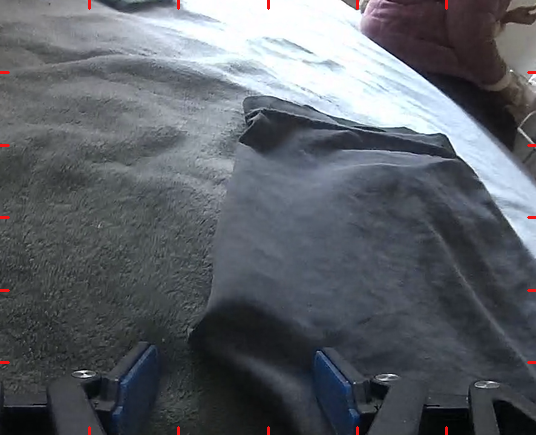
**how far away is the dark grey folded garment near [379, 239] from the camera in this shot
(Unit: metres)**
0.233 m

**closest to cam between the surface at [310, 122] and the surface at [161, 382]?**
The surface at [161, 382]

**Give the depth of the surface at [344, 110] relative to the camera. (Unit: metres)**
0.453 m

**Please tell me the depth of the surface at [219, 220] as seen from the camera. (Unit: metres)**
0.208 m

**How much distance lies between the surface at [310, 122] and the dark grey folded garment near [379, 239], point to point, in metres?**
0.109 m

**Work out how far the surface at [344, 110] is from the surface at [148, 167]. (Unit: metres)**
0.283 m

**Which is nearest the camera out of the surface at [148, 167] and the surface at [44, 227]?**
The surface at [44, 227]

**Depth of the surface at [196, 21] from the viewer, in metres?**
0.478 m

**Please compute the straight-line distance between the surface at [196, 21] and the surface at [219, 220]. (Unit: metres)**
0.356 m

